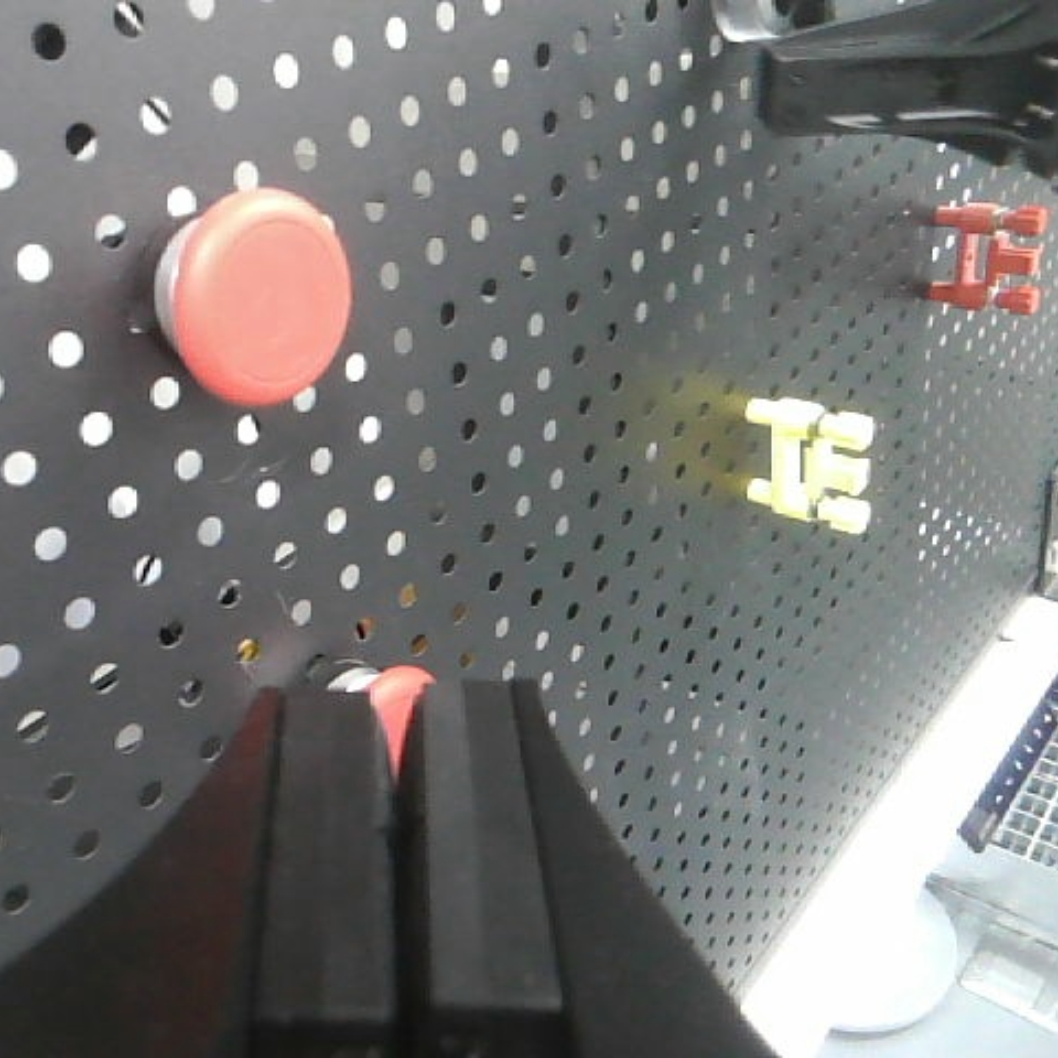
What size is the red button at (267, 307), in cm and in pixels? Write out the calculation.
Actual size ≈ 3.9 cm
Edge pixels: (202, 214), (317, 378)
Apparent size = √((317 − 202)² + (378 − 214)²) = 200 px
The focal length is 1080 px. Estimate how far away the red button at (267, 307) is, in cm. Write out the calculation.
Distance from the camera = focal length × actual size / apparent size = 1080 × 3.9 / 200 = 21.1 cm
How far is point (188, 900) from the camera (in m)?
0.07
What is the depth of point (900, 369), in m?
0.48
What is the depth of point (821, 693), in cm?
51.3
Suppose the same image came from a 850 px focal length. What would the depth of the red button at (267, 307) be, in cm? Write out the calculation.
Distance from the camera = focal length × actual size / apparent size = 850 × 3.9 / 200 = 16.6 cm
